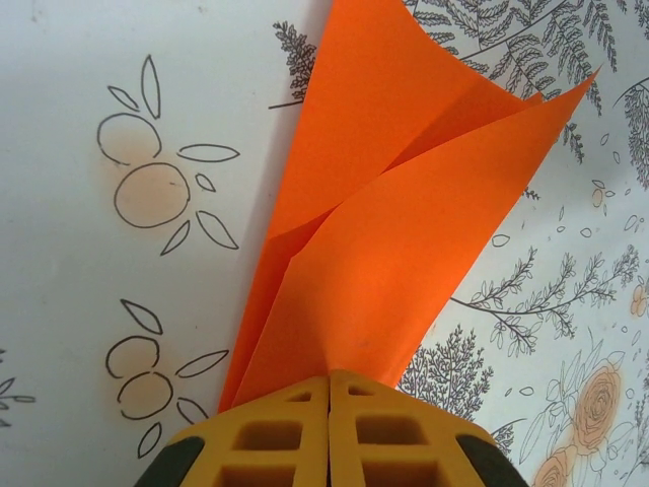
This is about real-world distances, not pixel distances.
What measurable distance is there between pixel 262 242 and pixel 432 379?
6.7cm

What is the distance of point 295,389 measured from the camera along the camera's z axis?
82 mm

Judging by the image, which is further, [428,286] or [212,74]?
[428,286]

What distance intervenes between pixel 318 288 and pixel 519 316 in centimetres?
8.3

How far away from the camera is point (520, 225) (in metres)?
0.127

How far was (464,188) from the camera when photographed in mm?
104

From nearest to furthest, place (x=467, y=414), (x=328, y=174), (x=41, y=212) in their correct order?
(x=41, y=212) < (x=328, y=174) < (x=467, y=414)

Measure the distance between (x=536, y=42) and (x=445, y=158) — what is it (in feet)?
0.188

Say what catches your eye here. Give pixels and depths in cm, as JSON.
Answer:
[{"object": "paper", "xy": [406, 224], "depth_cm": 9.6}, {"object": "patterned cloth", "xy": [123, 122], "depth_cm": 6.6}]

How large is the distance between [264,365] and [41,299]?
0.042 metres

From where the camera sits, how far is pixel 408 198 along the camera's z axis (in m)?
0.094

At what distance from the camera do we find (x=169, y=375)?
76mm

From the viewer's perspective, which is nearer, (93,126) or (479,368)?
(93,126)

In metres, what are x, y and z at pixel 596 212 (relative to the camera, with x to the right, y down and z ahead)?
(0.106, -0.012, 0.151)

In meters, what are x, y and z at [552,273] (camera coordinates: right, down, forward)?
(0.082, 0.010, 0.140)

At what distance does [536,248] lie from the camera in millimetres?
133

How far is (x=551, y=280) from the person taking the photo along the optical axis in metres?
0.140

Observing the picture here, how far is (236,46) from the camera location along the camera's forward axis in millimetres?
75
